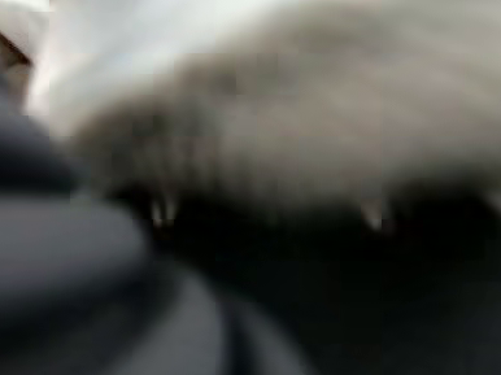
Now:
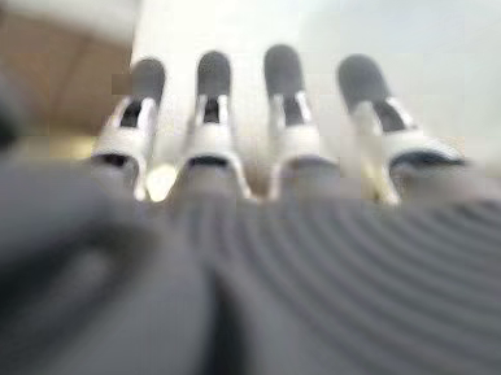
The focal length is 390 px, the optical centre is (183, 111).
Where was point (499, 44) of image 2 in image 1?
out of view
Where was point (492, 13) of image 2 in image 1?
out of view
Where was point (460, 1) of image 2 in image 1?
out of view
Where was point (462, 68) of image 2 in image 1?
out of view
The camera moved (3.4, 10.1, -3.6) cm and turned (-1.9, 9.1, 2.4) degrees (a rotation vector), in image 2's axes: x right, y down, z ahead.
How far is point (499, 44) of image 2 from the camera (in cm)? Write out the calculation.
Match in image 1: out of view, so can't triangulate
Depth by eye: about 23.1 cm
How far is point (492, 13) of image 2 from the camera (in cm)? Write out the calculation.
Match in image 1: out of view, so can't triangulate
Depth by eye: about 23.1 cm
